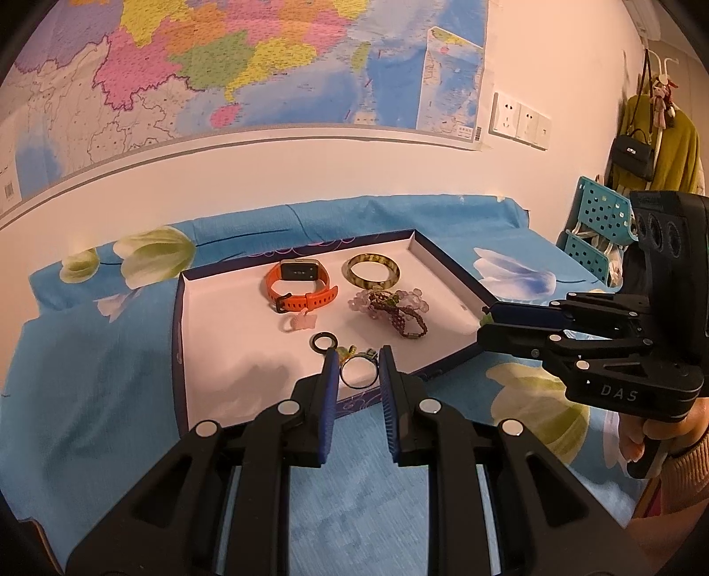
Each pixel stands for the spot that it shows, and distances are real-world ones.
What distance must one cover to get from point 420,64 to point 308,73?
0.173 meters

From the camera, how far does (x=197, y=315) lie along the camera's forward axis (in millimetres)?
238

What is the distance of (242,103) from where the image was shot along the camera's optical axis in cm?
25.4

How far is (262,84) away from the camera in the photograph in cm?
24.9

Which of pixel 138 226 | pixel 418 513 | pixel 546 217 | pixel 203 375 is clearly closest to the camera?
pixel 418 513

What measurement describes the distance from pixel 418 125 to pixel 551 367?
39.0 centimetres

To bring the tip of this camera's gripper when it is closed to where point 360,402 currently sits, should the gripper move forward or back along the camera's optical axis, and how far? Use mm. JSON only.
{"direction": "forward", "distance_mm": 45}

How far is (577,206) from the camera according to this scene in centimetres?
72.0

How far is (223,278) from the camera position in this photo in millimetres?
271

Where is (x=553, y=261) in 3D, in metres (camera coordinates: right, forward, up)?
(0.358, 0.402, 0.043)

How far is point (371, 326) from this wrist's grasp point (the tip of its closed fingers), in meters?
0.126

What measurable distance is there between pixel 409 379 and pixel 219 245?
0.318 meters

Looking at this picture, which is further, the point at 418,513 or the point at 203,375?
the point at 203,375

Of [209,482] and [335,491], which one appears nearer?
[209,482]

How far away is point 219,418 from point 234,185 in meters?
0.279

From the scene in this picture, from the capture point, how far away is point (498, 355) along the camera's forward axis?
0.236 meters

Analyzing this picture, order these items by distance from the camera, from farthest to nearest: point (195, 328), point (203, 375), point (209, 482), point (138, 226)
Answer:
point (138, 226) → point (195, 328) → point (203, 375) → point (209, 482)

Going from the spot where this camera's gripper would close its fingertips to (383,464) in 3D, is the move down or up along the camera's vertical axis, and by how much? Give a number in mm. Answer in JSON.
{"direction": "down", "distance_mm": 86}

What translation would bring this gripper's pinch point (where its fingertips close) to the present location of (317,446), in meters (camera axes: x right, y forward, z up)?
(-0.011, -0.063, -0.011)

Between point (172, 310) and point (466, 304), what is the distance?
1.057 feet

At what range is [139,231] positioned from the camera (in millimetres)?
279

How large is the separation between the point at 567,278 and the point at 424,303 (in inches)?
11.91

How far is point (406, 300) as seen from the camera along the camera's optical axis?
0.280 m

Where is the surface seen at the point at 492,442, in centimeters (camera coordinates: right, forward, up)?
(4.1, 6.4, -4.7)

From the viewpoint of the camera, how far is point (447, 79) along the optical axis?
32.9 cm

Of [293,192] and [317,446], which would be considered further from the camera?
[293,192]

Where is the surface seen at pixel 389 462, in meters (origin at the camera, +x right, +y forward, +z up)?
(0.022, 0.157, -0.120)
